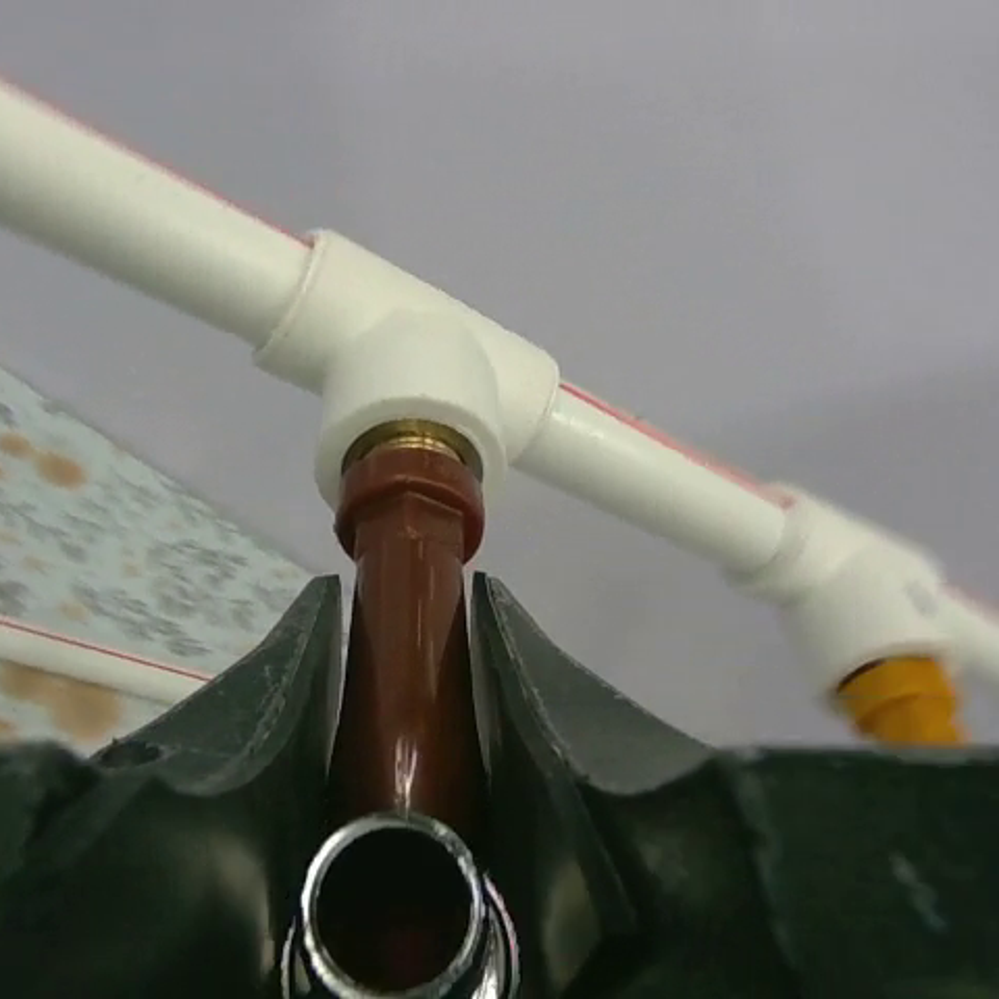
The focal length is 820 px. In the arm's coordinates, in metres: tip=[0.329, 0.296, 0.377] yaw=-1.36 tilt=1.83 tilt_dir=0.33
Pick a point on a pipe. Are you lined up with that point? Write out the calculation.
Pipe: pixel (402, 916)
Spot straight below the gripper: (407, 598)
Error right in the image ≈ -0.005 m
Error up in the image ≈ -0.065 m
Image right, in the arm's axes = (cos(yaw), sin(yaw)) = (cos(-1.36), sin(-1.36)) = (0.209, -0.978)
Image up, in the arm's axes = (-sin(yaw), cos(yaw)) = (0.978, 0.209)
Move = error right × image right + error up × image up = -0.005 × (0.209, -0.978) + (-0.065) × (0.978, 0.209) = (-0.065, -0.009) m
Target = tip + move = (0.329, 0.296) + (-0.065, -0.009) = (0.264, 0.287) m
Length of the move = √((-0.065)² + (-0.009)²) = 0.066 m
Lined up (within 0.02 m)? 0.066 ≥ 0.02, so no
